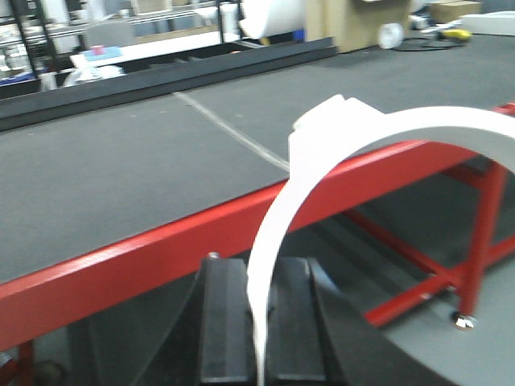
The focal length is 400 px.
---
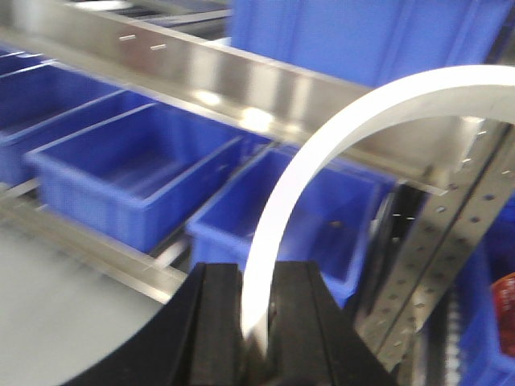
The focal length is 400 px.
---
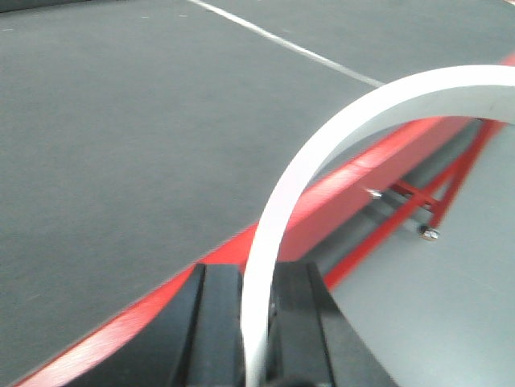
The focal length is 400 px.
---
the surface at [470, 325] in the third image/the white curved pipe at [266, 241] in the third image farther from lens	the surface at [470, 325] in the third image
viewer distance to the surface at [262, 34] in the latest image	1.0 m
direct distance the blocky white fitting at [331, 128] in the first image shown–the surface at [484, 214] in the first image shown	1.2 m
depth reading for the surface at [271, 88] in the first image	1.4 m
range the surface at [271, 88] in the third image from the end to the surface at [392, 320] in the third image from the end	0.9 m
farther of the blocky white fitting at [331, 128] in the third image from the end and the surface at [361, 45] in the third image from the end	the surface at [361, 45] in the third image from the end
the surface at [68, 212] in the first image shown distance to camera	0.8 m
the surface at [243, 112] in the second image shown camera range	0.6 m
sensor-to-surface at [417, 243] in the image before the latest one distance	0.8 m
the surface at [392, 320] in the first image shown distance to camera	1.4 m
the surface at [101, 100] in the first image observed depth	1.4 m
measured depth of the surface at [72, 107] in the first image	1.4 m
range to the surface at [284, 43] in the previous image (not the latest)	0.6 m
